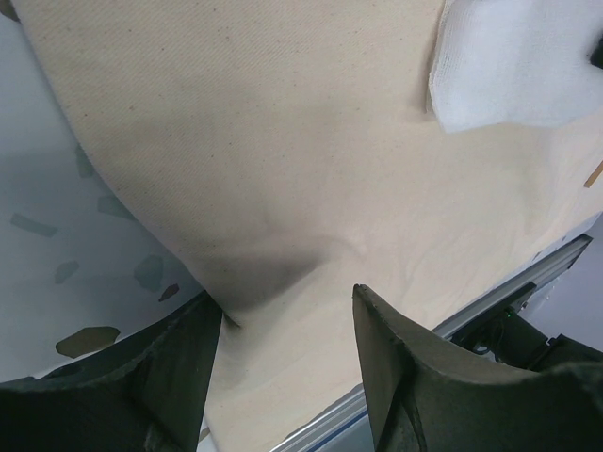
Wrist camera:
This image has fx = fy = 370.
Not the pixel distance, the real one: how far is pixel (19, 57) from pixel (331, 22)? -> Looks like 7.8 centimetres.
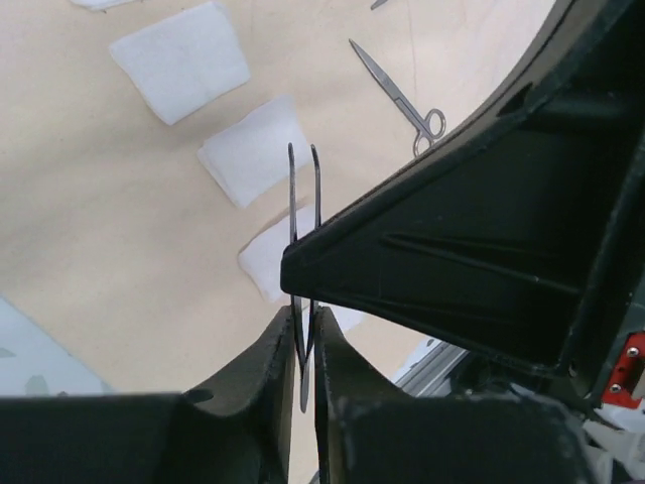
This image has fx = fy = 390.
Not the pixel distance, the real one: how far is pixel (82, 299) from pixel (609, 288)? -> Looks like 23.6 centimetres.
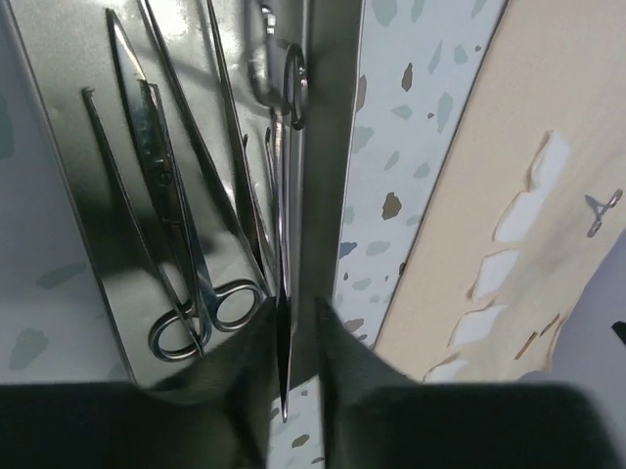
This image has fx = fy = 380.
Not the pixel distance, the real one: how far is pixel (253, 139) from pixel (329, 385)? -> Looks like 9.8 centimetres.
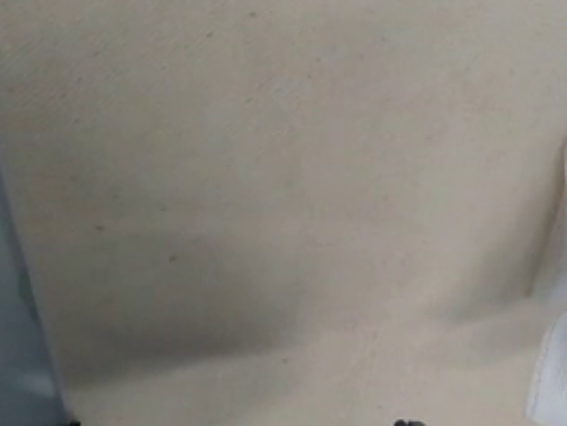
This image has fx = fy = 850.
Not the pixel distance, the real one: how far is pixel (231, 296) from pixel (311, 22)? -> Looks like 4.9 centimetres.
